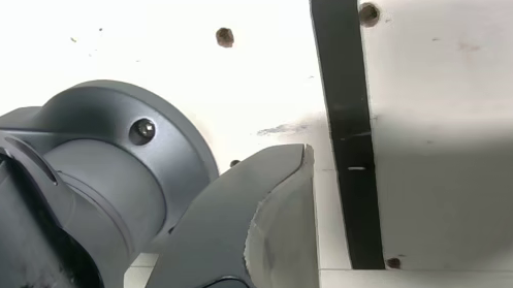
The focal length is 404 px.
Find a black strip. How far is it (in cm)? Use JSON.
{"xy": [348, 133], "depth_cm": 19.5}
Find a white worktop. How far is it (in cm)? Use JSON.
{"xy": [498, 73], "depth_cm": 16.8}
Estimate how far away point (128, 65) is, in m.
0.196
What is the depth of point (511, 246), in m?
0.213
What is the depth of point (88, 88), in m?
0.195
